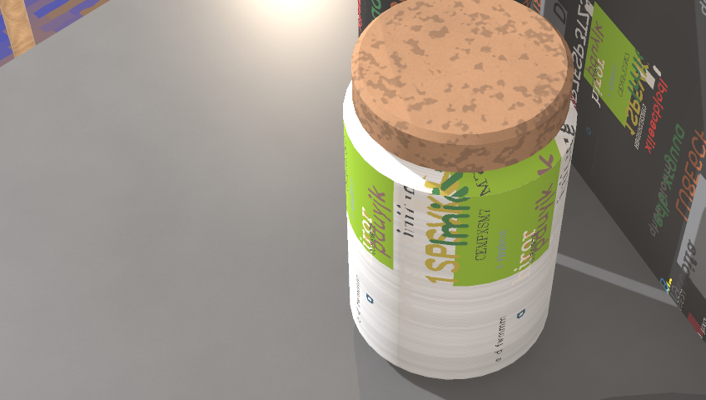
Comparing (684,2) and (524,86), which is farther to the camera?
(684,2)

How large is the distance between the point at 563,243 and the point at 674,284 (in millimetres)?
44

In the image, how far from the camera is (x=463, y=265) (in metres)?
0.394

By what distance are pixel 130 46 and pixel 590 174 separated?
0.197 metres

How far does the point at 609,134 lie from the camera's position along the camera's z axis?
18.51 inches

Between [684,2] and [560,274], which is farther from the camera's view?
[560,274]

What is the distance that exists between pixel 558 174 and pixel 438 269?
4.5 centimetres

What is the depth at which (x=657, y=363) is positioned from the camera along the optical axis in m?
0.449

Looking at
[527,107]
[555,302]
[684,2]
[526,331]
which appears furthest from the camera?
[555,302]

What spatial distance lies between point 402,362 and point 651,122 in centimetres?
11.3

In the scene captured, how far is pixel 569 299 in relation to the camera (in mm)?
467

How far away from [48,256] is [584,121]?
19.9 cm

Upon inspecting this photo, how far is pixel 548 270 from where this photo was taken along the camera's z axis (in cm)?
42.2

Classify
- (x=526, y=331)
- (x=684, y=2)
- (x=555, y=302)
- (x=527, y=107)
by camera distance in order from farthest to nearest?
(x=555, y=302)
(x=526, y=331)
(x=684, y=2)
(x=527, y=107)

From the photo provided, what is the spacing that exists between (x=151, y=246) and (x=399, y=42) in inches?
5.83

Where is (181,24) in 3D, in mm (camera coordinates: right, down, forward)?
(-72, -74, 564)

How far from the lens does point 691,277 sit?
0.447 m

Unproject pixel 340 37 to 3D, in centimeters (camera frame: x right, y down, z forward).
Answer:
(-0.5, -6.7, 55.7)

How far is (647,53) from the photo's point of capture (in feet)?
1.399

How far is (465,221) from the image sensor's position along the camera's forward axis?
37.9 cm

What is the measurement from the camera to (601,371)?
448mm

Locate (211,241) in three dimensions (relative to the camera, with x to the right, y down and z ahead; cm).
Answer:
(-5.1, 1.5, 48.8)

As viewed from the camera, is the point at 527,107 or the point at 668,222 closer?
the point at 527,107
